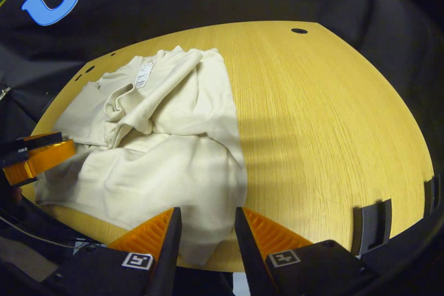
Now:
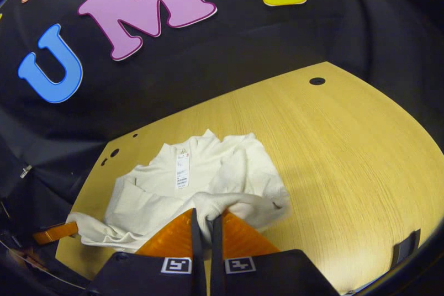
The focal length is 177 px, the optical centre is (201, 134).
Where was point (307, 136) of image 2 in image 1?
[266, 61]
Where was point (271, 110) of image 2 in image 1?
[241, 40]
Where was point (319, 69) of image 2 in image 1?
[306, 25]
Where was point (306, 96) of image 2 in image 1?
[280, 38]
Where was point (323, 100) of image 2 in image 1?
[295, 43]
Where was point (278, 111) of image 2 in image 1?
[247, 42]
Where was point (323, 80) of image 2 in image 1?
[305, 31]
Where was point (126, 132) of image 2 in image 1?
[106, 53]
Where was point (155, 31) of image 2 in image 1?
out of view
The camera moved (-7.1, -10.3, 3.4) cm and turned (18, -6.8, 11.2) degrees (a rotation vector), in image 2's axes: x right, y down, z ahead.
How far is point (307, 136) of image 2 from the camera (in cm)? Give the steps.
In image 1: (266, 61)
Lens distortion: too large to triangulate
Depth ≈ 33.2 cm
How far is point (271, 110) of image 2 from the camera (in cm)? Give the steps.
In image 1: (241, 40)
Lens distortion: too large to triangulate
Depth ≈ 46.2 cm
